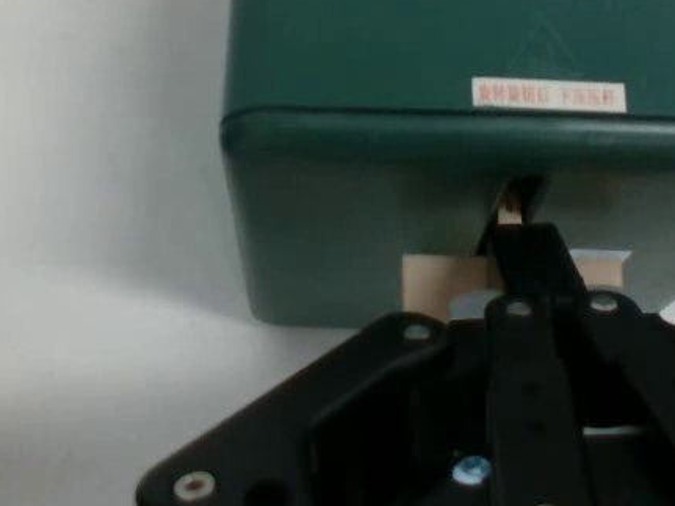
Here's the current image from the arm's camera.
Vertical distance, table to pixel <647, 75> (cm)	16
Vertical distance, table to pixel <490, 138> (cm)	16
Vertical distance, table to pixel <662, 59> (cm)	16
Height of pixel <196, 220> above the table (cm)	0
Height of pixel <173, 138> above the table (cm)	0
